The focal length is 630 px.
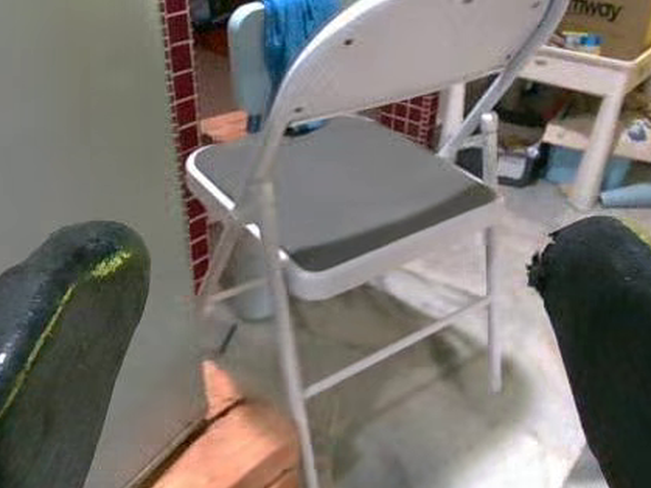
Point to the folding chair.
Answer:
(369, 160)

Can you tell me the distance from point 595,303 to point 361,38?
537 millimetres

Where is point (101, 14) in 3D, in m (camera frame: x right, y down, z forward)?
(-0.173, -0.177, 0.468)

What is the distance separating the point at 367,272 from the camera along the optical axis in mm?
791

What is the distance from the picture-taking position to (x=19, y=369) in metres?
0.061

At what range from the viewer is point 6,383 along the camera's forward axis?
60 mm

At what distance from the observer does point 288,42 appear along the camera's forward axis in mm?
938

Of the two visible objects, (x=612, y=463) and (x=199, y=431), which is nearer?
(x=612, y=463)

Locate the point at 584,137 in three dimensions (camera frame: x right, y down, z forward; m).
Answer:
(0.662, -0.275, 1.643)

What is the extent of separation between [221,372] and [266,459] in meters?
0.148

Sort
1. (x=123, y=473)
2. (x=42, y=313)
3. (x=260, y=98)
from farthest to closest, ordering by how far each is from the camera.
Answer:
(x=260, y=98)
(x=123, y=473)
(x=42, y=313)

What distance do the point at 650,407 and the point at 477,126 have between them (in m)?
0.934

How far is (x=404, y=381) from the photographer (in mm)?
1152

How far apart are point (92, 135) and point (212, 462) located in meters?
0.465

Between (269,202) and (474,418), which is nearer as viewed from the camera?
(269,202)

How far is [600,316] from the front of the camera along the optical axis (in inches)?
3.39

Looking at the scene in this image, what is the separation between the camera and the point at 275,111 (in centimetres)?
63.0

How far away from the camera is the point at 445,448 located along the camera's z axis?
3.404 ft
